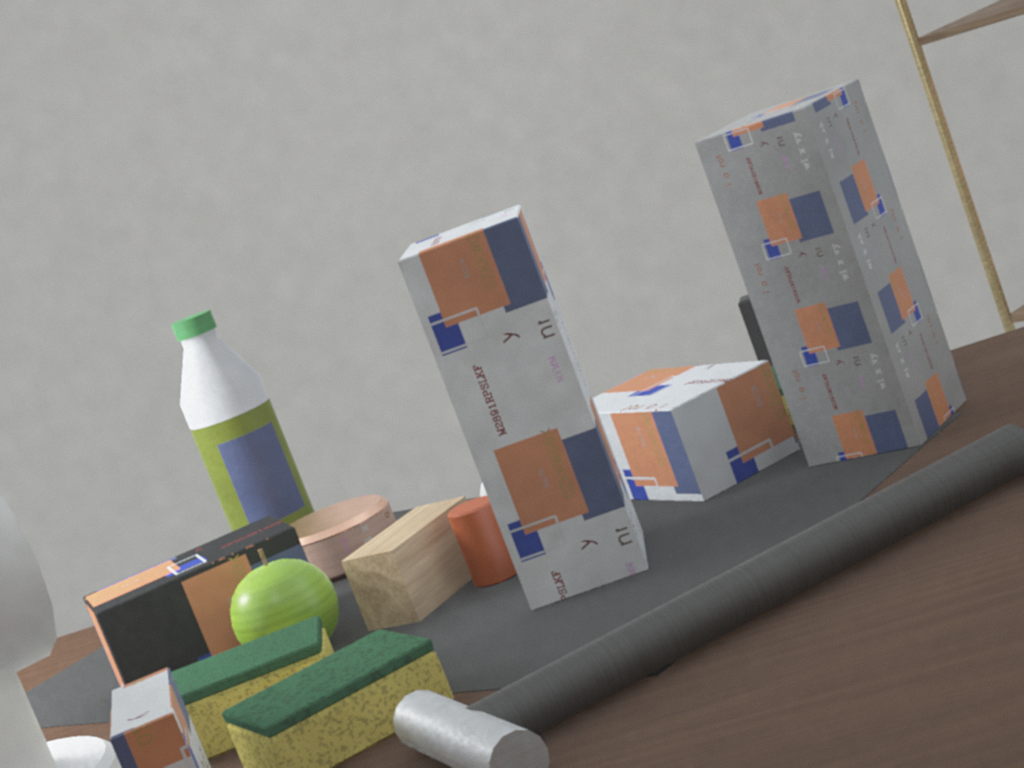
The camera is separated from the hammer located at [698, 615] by 3 feet.
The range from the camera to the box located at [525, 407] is 3 feet.
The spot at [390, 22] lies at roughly 14 feet from the camera.
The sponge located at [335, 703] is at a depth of 3 feet.
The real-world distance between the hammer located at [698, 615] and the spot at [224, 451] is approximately 2 feet.
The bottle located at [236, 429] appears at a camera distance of 5 feet.
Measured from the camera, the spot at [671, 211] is 14 feet away.
